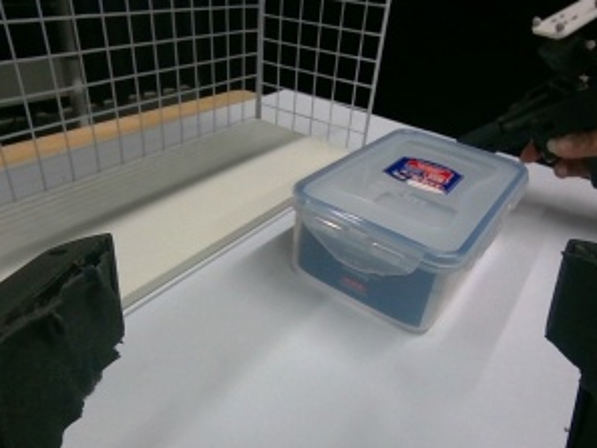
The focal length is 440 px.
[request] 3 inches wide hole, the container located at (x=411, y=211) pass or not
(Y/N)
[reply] N.
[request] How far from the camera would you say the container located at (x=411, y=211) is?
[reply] 29.6 centimetres.
